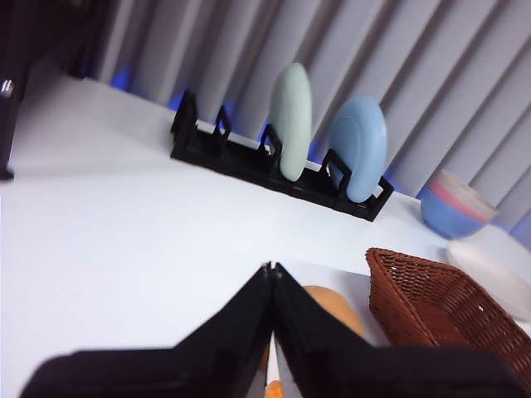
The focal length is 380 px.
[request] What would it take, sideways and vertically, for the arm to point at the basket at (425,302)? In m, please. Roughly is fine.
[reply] 0.21 right, 0.24 down
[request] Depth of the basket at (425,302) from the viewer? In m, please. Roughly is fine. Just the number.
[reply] 0.51
